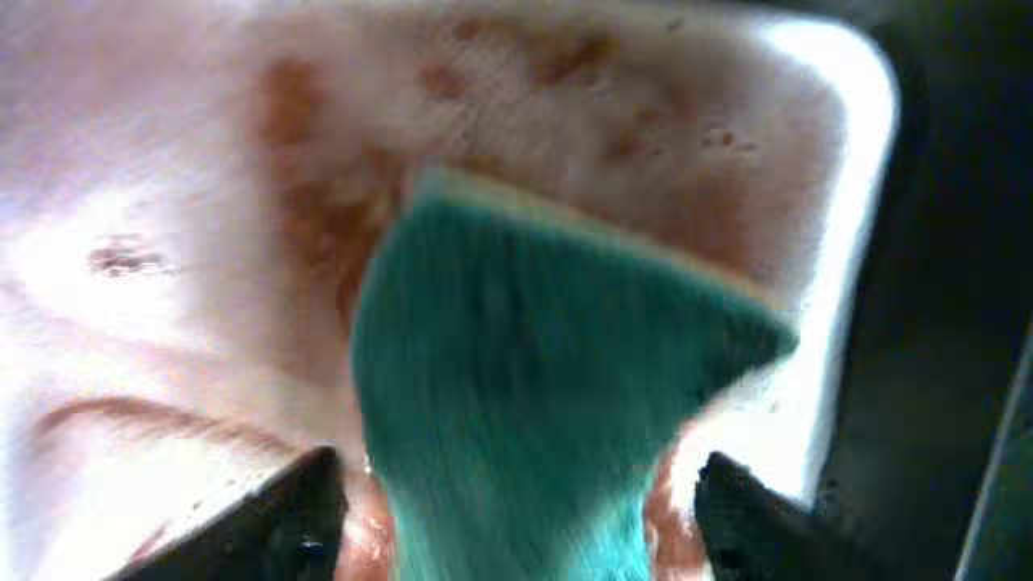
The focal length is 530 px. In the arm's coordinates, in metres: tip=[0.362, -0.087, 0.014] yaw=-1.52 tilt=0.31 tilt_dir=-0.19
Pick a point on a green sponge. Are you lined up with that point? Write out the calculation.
Green sponge: pixel (549, 372)
Where the gripper would land: (510, 448)
Offset right in the image ≈ 0.008 m
Offset up in the image ≈ 0.017 m
Image right, in the arm's axes = (cos(yaw), sin(yaw)) = (cos(-1.52), sin(-1.52)) = (0.051, -0.999)
Image up, in the arm's axes = (-sin(yaw), cos(yaw)) = (0.999, 0.051)
Move = offset right * image right + offset up * image up = 0.008 * (0.051, -0.999) + 0.017 * (0.999, 0.051) = (0.017, -0.007) m
Target = tip + move = (0.362, -0.087) + (0.017, -0.007) = (0.379, -0.094) m
Length of the move = sqrt(0.017^2 + (-0.007)^2) = 0.018 m
Lined up (within 0.02 m)? 0.018 < 0.02, so yes
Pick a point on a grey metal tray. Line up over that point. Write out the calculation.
Grey metal tray: pixel (775, 113)
Where the gripper would land: (510, 448)
Offset right in the image ≈ 0.050 m
Offset up in the image ≈ 0.068 m
Image right, in the arm's axes = (cos(yaw), sin(yaw)) = (cos(-1.52), sin(-1.52)) = (0.051, -0.999)
Image up, in the arm's axes = (-sin(yaw), cos(yaw)) = (0.999, 0.051)
Move = offset right * image right + offset up * image up = 0.050 * (0.051, -0.999) + 0.068 * (0.999, 0.051) = (0.070, -0.046) m
Target = tip + move = (0.362, -0.087) + (0.070, -0.046) = (0.432, -0.133) m
Length of the move = sqrt(0.070^2 + (-0.046)^2) = 0.084 m
Lined up to begin with (within 0.02 m)? 0.084 >= 0.02, so no
